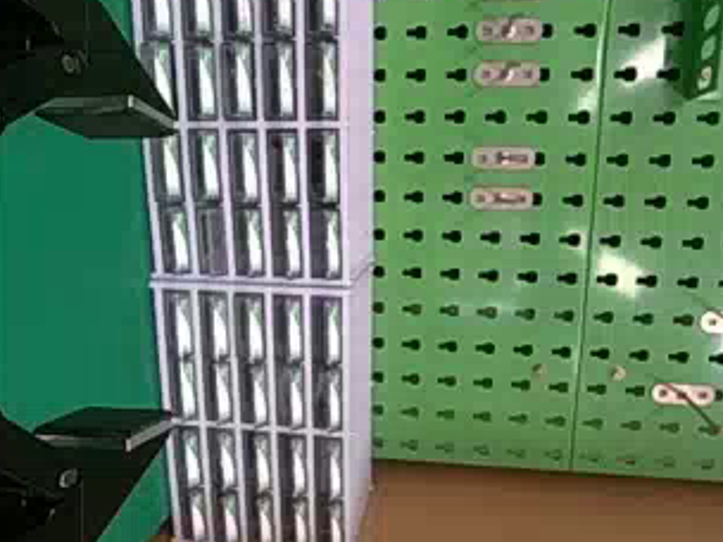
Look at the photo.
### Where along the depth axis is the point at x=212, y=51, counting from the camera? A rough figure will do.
52 cm.

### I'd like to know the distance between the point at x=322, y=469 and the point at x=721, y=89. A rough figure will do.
59 cm.

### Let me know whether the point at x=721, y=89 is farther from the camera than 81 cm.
No.

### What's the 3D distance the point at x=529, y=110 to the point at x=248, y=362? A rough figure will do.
44 cm.

